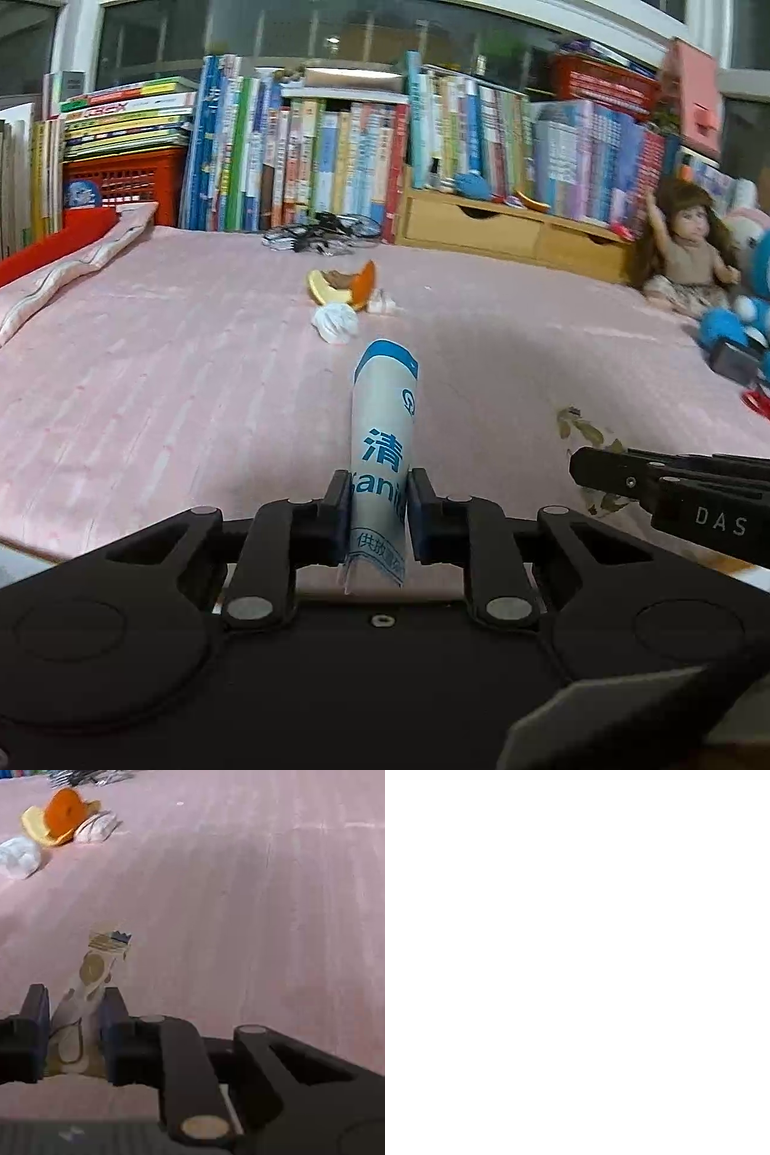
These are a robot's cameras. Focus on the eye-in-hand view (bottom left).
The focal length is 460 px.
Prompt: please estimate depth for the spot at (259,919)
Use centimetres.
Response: 27.0cm

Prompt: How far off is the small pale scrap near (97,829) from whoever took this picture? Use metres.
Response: 0.384m

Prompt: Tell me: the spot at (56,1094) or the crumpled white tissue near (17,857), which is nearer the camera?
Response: The spot at (56,1094)

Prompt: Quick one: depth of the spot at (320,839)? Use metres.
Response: 0.346m

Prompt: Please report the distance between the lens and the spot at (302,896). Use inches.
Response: 11.2in

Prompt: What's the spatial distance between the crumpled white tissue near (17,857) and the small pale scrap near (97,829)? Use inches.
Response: 3.2in

